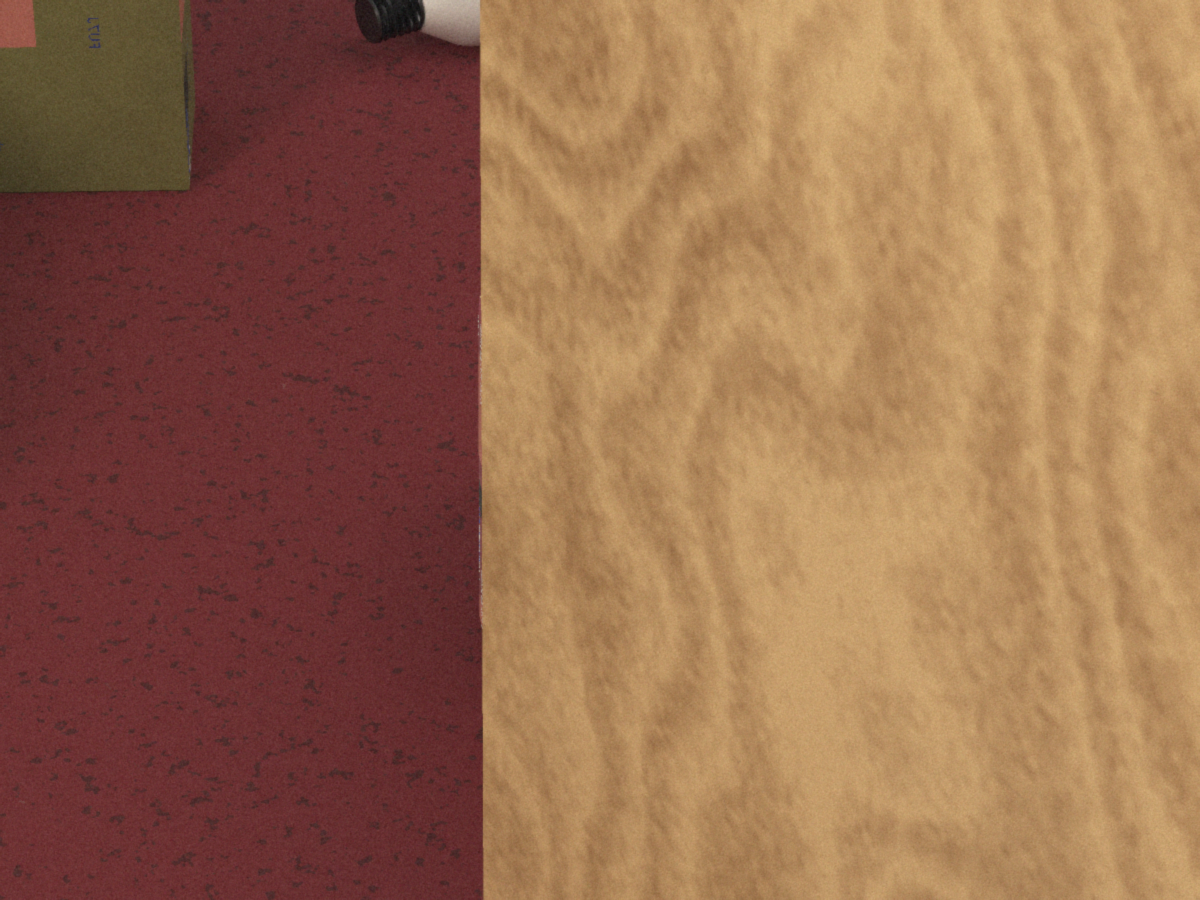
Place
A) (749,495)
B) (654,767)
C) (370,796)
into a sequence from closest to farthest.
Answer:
(749,495) → (654,767) → (370,796)

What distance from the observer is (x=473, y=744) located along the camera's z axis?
731mm

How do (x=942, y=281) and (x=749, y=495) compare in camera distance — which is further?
(x=749, y=495)

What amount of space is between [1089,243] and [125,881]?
0.996 feet

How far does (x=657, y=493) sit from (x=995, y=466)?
0.086 metres

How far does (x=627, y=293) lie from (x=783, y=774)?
70 mm

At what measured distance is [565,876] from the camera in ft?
2.052

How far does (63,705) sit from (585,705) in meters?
0.169

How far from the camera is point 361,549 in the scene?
0.776 metres

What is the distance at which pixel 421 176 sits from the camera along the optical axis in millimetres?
881

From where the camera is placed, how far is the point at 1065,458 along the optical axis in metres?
0.467

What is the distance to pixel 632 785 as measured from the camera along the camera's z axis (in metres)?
0.594

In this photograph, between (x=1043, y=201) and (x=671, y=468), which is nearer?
(x=1043, y=201)

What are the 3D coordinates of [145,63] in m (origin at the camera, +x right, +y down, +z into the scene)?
(-0.097, -0.082, 0.854)

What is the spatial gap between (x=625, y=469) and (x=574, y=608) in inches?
1.41

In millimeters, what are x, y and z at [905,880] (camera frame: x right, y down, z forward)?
(40, 57, 533)

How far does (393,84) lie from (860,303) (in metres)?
0.429

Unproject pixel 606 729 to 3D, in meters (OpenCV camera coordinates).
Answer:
(0.001, 0.041, 0.595)

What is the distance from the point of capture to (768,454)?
0.527m

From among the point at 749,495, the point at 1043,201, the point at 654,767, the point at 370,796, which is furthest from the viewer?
the point at 370,796

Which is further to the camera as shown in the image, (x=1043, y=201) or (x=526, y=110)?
(x=526, y=110)

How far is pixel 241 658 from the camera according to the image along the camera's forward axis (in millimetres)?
749

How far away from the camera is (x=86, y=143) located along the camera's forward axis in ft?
2.840
